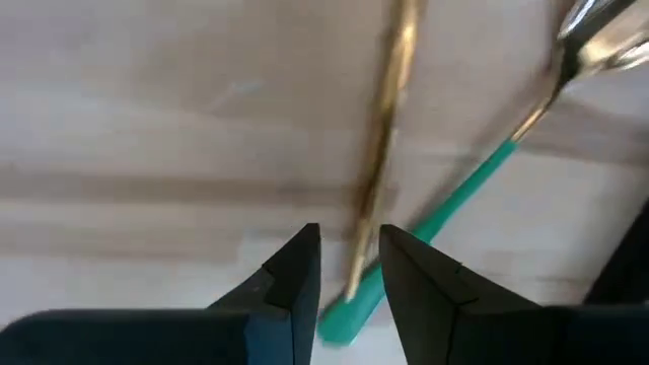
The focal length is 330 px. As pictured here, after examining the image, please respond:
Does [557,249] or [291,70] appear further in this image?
[557,249]

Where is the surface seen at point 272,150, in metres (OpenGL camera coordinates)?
(-0.018, 0.011, -0.115)

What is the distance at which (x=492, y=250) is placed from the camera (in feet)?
0.516

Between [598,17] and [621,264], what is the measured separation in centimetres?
13.2

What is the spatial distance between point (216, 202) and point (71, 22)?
2.60 inches

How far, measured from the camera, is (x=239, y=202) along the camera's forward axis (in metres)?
0.121

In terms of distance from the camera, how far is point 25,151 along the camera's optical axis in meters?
0.100

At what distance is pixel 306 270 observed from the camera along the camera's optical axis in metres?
0.072

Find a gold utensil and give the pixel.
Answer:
(383, 132)

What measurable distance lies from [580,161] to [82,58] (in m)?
0.190

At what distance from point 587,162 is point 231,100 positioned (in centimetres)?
15.3

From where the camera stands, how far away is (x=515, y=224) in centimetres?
15.3

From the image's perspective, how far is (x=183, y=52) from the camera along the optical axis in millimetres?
96

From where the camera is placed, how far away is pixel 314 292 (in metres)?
0.083

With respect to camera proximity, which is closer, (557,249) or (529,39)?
(529,39)

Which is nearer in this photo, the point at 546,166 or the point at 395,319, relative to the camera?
the point at 395,319

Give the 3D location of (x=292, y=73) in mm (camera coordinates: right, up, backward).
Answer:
(-10, 35, -105)

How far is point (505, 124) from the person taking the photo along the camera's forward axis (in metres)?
0.128
